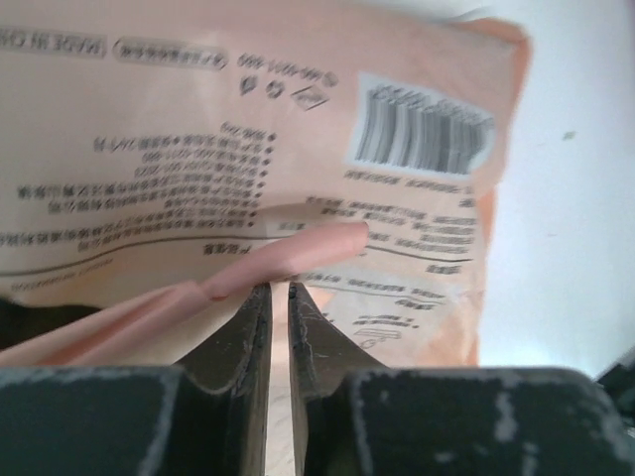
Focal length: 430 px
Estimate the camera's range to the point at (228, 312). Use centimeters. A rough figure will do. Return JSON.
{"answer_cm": 14}
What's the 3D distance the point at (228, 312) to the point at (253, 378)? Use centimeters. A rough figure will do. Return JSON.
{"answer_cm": 8}
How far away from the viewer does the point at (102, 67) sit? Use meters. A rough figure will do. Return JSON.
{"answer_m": 0.11}
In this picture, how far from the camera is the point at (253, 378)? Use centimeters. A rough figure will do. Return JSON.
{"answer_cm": 7}
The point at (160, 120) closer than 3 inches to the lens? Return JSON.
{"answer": false}
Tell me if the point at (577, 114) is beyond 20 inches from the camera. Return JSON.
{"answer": false}
